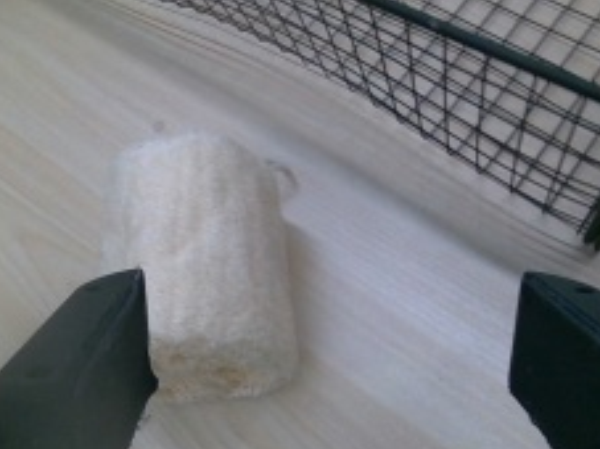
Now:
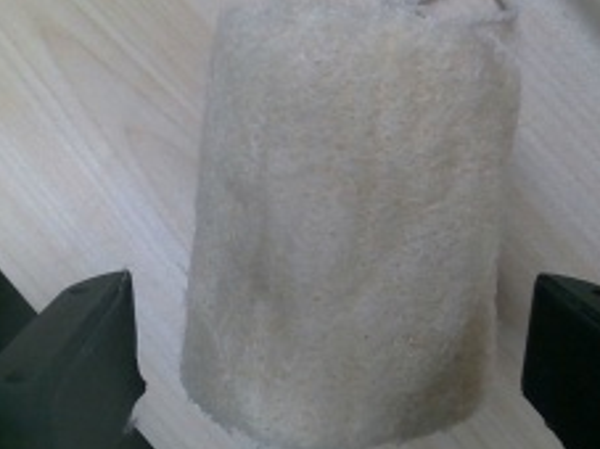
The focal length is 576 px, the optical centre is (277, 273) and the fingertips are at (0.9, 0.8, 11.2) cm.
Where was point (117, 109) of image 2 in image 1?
[63, 272]
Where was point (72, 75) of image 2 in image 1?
[36, 257]
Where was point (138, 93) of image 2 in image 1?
[78, 259]
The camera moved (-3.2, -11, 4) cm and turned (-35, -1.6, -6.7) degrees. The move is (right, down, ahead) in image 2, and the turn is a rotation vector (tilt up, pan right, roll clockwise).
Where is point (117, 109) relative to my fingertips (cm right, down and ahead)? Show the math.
Match in image 1: (63, 272)
Lens distortion: small
Corrected for the turn = (63, 272) rotated by (35, 1.6, 6.7) degrees = (59, -162)
Shift in y = -162 - 109 = -271 px
Pixels from centre = -162 - 273 = -435 px
Depth = (focal length × move down - pixels from centre × move ahead) / shift = (576 × (-11) - (-435) × 4) / (-271) = (-6336 - (-1740)) / (-271) = -4596 / (-271) = 17.0 cm
Right of the camera = (x - centre x) × depth / focal length = (117 - 277) × 17.0 / 576 = -4.7 cm
Down from the camera = (y - centre y) × depth / focal length = (109 - 273) × 17.0 / 576 = -4.8 cm
Offset = (right, down, depth) - fingertips = (-4.7, -4.8, 17.0) - (0.9, 0.8, 11.2) = (-5.6, -5.6, 5.8) cm
Between the fingers? no
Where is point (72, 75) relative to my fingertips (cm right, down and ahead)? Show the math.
Match in image 1: (36, 257)
Lens distortion: small
Corrected for the turn = (36, 257) rotated by (35, 1.6, 6.7) degrees = (23, -190)
Shift in y = -190 - 75 = -265 px
Pixels from centre = -190 - 273 = -463 px
Depth = (focal length × move down - pixels from centre × move ahead) / shift = (576 × (-11) - (-463) × 4) / (-265) = (-6336 - (-1852)) / (-265) = -4484 / (-265) = 16.9 cm
Right of the camera = (x - centre x) × depth / focal length = (72 - 277) × 16.9 / 576 = -6.0 cm
Down from the camera = (y - centre y) × depth / focal length = (75 - 273) × 16.9 / 576 = -5.8 cm
Offset = (right, down, depth) - fingertips = (-6.0, -5.8, 16.9) - (0.9, 0.8, 11.2) = (-6.9, -6.6, 5.7) cm
Between the fingers? no
